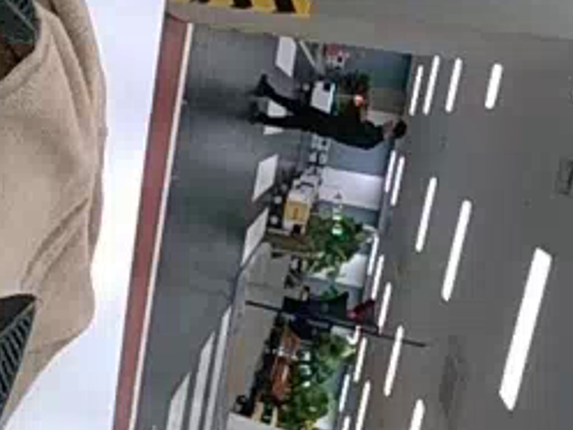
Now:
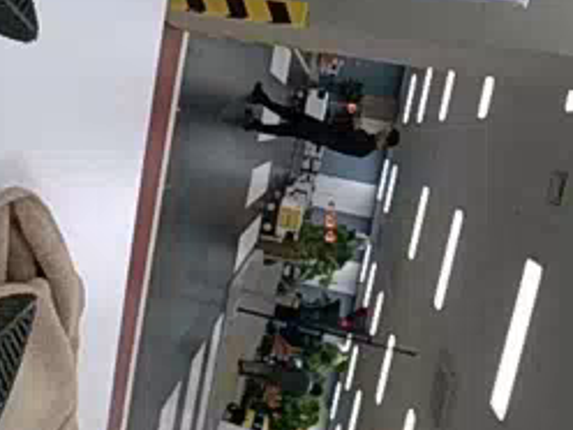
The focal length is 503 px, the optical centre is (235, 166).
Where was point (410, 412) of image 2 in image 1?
[419, 403]
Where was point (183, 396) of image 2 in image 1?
[193, 387]
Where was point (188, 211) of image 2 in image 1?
[194, 204]
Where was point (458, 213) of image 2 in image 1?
[466, 204]
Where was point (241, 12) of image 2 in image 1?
[245, 2]
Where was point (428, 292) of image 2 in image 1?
[436, 283]
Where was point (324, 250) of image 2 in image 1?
[332, 243]
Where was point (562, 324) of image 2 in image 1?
[572, 314]
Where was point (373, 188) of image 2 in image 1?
[380, 180]
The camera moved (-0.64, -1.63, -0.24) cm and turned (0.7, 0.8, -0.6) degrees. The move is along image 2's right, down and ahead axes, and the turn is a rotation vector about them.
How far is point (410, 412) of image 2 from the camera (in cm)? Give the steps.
In image 1: (419, 403)
Lens distortion: small
With the camera's turn undone = (419, 403) rotated by (-0.7, -0.8, 0.6) degrees = (410, 411)
Disparity in y = 411 - 412 = -1 px, too small to triangulate
Estimated depth ≈ 658.1 cm
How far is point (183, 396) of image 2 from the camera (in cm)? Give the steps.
In image 1: (193, 387)
Lens distortion: small
With the camera's turn undone = (193, 387) rotated by (-0.7, -0.8, 0.6) degrees = (183, 394)
Disparity in y = 394 - 396 = -2 px, too small to triangulate
Estimated depth ≈ 510.6 cm
